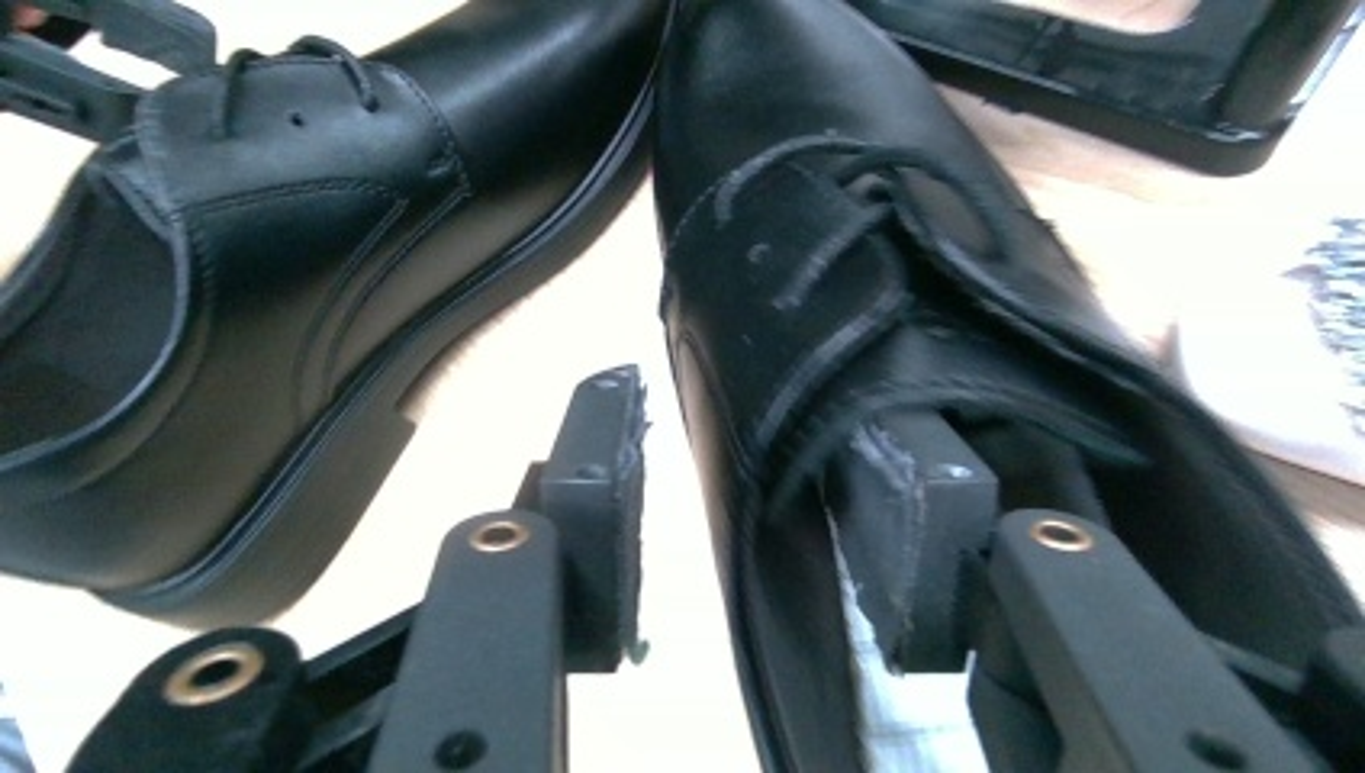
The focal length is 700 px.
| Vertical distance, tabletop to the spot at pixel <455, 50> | 0.067 meters. |
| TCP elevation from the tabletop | 0.082 meters. |
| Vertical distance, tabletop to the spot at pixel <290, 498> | 0.030 meters. |
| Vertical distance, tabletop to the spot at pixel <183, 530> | 0.049 meters. |
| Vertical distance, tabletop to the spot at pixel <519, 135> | 0.050 meters. |
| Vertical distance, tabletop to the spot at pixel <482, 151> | 0.056 meters. |
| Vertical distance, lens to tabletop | 0.187 meters. |
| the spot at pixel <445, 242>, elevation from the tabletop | 0.046 meters. |
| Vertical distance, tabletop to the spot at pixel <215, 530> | 0.040 meters. |
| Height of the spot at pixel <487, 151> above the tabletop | 0.055 meters. |
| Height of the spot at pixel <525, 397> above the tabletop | 0.000 meters. |
